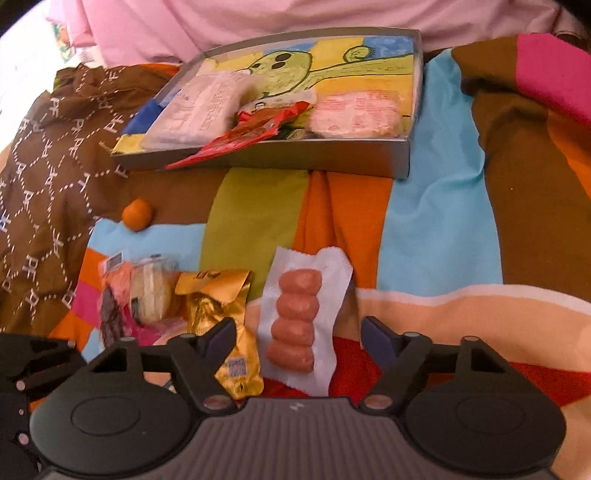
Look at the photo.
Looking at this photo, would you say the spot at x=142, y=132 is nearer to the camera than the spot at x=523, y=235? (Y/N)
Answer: N
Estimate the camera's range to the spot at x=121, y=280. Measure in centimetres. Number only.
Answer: 22.9
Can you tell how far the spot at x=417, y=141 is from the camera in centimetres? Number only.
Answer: 17.9
